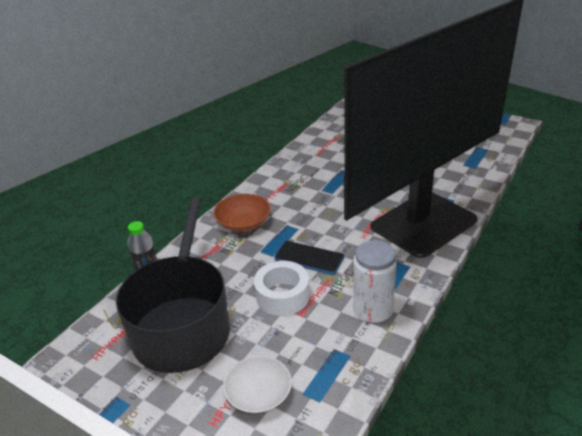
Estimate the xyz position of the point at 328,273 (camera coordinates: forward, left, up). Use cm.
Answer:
(124.6, -8.2, -12.1)

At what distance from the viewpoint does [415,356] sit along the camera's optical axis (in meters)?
2.15

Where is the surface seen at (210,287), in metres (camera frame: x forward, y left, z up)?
(1.165, 0.163, -0.141)

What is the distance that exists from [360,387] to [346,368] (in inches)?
1.86

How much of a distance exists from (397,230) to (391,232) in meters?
0.02

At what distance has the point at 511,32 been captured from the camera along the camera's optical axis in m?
1.25

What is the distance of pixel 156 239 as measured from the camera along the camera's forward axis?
280.7 cm

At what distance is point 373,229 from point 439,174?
1.023ft

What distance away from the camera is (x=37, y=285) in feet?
8.47

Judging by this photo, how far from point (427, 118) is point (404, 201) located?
0.32 meters

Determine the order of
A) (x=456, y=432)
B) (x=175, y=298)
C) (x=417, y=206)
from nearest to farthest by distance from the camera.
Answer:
(x=175, y=298) → (x=417, y=206) → (x=456, y=432)

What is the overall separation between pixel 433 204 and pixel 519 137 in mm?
457

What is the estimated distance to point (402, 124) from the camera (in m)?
1.14

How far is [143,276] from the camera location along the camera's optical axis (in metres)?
1.14

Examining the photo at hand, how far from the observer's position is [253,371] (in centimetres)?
104.1

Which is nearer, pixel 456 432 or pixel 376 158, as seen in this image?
pixel 376 158

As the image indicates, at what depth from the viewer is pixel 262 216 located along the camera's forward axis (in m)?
1.41

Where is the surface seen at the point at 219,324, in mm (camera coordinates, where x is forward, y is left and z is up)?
(1059, 131, -196)

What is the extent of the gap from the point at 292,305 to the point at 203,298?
19.2 cm

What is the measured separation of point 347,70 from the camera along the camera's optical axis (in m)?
0.97

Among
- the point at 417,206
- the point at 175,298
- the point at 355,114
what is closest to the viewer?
the point at 355,114

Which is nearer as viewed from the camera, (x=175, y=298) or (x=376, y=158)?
(x=376, y=158)
